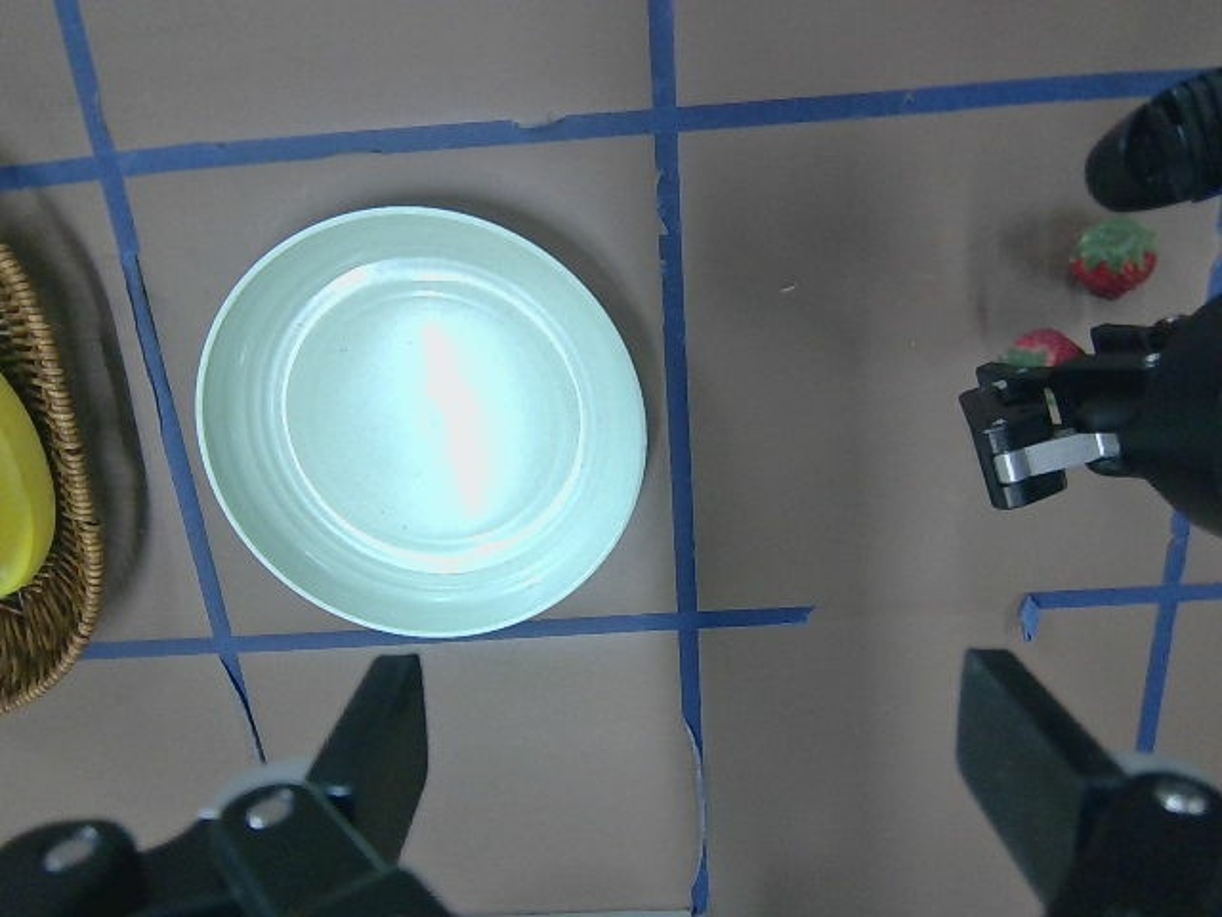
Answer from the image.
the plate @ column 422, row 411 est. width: 19.6cm
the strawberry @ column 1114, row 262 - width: 3.0cm
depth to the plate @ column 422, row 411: 40.7cm
